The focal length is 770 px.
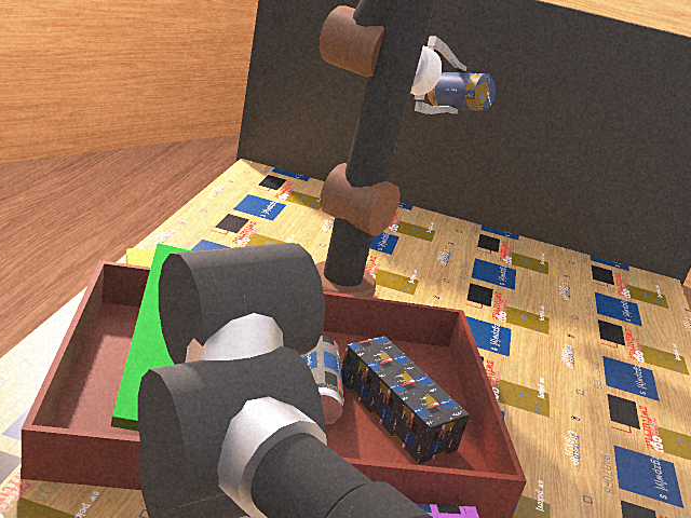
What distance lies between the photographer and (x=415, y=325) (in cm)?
129.9

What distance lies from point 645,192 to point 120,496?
1.32 meters

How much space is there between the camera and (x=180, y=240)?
148.3cm

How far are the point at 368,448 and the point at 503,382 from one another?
1.041 ft

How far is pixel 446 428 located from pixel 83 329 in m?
0.54

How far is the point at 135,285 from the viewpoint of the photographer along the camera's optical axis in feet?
4.04

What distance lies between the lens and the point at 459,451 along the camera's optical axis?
1087mm

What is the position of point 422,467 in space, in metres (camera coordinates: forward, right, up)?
(0.935, 0.094, -0.255)

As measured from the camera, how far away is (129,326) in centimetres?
119.8

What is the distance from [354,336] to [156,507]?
24.08 inches

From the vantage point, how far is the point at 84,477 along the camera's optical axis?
2.960 feet

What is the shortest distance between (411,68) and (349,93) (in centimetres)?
58.2

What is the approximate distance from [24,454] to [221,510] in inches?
11.99

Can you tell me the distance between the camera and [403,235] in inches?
67.00

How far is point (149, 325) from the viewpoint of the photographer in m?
1.01

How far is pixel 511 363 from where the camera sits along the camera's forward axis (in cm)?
132.5

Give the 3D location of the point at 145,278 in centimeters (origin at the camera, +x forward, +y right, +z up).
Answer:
(122.6, -31.9, -3.2)

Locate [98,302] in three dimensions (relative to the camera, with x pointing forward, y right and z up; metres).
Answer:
(1.211, -0.387, -0.069)
